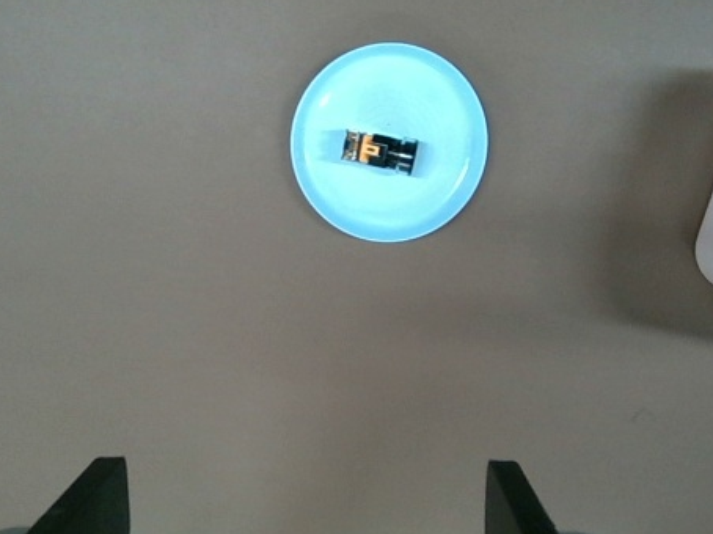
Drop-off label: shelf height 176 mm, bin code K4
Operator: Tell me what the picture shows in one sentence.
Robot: A small black and orange component sits on a round light blue plate on a plain greyish-brown surface, with two dark gripper fingers at the bottom edge and part of a white object at the right.
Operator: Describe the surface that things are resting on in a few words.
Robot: A plain, smooth greyish-brown surface
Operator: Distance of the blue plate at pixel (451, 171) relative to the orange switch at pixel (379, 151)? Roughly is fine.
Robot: Around 8 cm, point to point.
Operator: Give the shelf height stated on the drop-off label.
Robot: The shelf height on the label is 176 mm.
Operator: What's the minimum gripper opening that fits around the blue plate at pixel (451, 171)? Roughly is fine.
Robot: I'd say 19 cm.
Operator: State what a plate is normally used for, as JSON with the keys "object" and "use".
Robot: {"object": "plate", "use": "holding or serving food"}
